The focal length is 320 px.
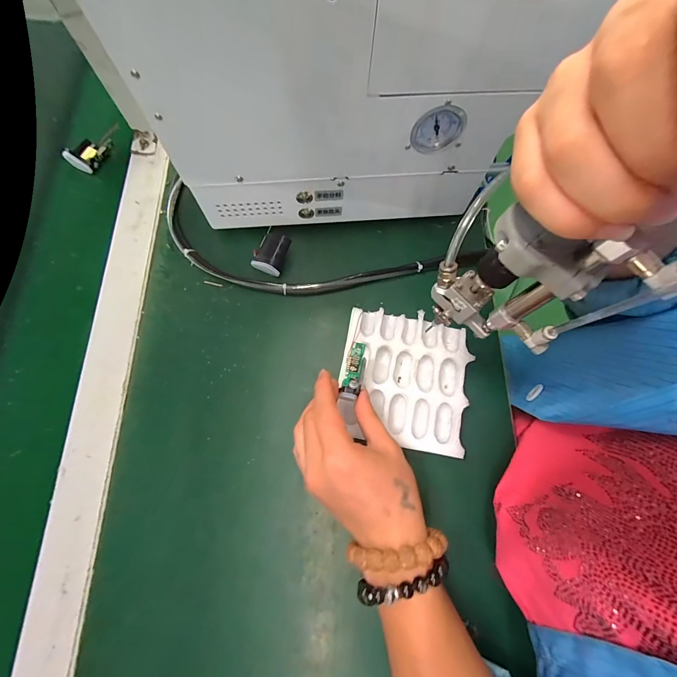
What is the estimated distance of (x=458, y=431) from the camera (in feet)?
1.03

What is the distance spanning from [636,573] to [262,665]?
0.951 ft

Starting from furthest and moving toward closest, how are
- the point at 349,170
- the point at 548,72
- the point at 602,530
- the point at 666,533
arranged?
the point at 349,170, the point at 548,72, the point at 602,530, the point at 666,533

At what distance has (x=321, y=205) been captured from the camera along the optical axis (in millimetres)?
356

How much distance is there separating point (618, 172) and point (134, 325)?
1.335 feet

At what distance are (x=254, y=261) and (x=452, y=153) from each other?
0.23 metres

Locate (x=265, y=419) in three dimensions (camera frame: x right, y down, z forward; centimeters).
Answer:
(-7.5, 8.3, 33.4)

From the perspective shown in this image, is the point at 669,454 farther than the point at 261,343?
No

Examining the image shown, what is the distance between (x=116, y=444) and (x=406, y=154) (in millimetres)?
395

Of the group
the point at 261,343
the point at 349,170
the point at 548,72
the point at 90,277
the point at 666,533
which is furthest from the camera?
the point at 90,277

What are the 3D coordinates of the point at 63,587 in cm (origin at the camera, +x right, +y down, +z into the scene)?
(-23.8, 21.6, 28.1)

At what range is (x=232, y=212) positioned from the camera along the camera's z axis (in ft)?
1.17

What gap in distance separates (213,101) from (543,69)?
23.9 cm

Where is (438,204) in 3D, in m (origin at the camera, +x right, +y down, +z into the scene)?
(0.115, -0.154, 0.372)

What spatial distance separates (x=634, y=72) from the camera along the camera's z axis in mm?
92

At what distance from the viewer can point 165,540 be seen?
304 mm

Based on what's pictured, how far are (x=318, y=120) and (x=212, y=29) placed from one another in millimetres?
89

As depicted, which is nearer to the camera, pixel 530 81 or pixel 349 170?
pixel 530 81

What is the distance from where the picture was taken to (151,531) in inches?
12.03

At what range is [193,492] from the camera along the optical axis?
1.036 feet

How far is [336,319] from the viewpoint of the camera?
0.36 meters

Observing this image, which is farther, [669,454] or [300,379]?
[300,379]

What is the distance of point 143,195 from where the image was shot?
412 mm
